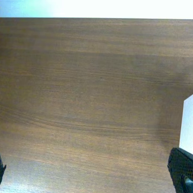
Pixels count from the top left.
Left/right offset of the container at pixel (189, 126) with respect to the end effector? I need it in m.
0.251 m to the right
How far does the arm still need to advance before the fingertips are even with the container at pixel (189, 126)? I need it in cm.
28.3 cm
